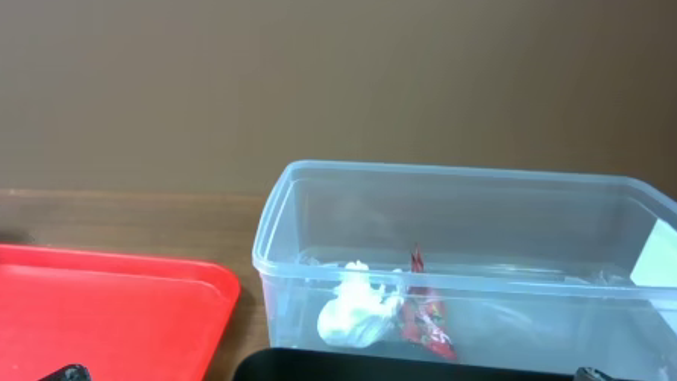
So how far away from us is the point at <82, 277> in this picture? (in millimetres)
Approximately 443mm
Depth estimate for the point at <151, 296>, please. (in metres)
Approximately 0.420m
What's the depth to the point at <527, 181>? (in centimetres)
Approximately 43.4cm
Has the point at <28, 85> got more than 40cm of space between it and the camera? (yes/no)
Yes
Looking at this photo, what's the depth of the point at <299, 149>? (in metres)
Approximately 0.609m
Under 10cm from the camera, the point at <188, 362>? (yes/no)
No
